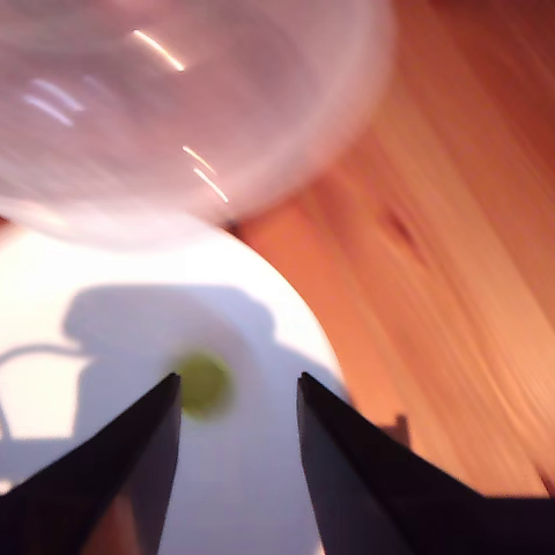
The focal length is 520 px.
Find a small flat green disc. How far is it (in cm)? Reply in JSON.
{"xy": [202, 385], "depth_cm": 24.4}
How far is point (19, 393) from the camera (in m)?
0.238
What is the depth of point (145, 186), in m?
0.278
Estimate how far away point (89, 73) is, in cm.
30.9
